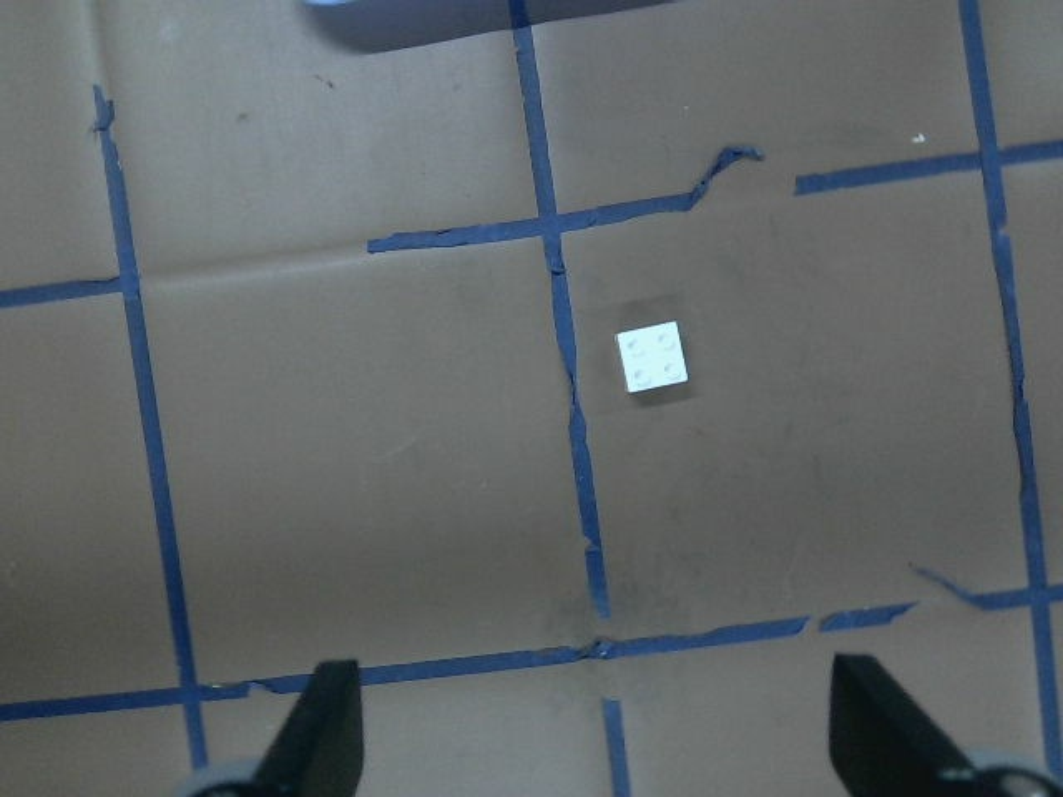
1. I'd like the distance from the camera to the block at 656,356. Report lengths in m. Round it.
~0.41 m
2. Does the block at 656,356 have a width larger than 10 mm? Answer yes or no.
Yes
